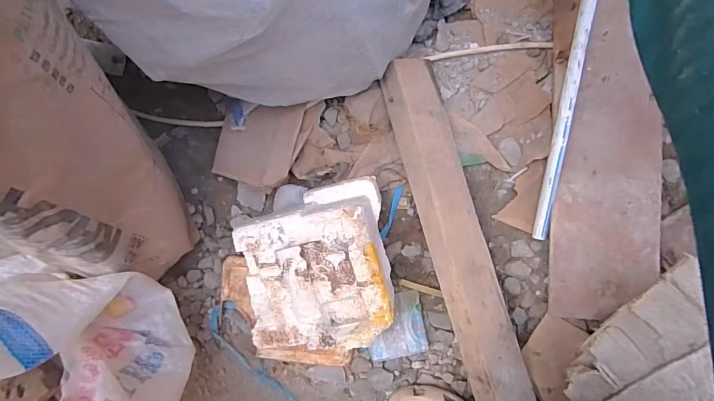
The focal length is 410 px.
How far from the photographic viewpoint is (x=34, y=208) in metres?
0.303

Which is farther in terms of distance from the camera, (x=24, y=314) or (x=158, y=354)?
(x=158, y=354)

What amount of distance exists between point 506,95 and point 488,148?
72 millimetres

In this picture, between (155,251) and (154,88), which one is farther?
(154,88)

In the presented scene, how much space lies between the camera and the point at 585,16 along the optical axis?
1.492 feet

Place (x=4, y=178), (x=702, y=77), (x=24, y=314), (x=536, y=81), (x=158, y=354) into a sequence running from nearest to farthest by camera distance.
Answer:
(x=702, y=77), (x=4, y=178), (x=24, y=314), (x=158, y=354), (x=536, y=81)

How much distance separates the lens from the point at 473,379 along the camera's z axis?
482 mm

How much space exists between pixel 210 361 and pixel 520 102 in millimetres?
552

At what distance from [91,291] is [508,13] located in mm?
578

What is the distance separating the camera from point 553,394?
47.7cm

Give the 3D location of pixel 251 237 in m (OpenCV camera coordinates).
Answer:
(-0.122, 0.043, 0.470)

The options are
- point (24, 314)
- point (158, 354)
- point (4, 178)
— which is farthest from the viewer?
point (158, 354)

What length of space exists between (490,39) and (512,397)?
17.20 inches

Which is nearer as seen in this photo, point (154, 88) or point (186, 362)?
point (186, 362)

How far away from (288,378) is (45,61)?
1.493ft

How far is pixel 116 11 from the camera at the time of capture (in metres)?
0.302

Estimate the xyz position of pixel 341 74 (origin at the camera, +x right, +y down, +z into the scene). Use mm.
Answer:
(-17, -136, 441)

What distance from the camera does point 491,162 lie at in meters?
0.525

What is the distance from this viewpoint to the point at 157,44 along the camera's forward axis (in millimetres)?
334

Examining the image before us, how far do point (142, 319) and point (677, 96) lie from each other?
1.769 ft

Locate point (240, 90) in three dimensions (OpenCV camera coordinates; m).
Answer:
(-0.122, -0.114, 0.426)

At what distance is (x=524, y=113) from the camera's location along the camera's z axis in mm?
518

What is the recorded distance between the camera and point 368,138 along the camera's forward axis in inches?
21.11
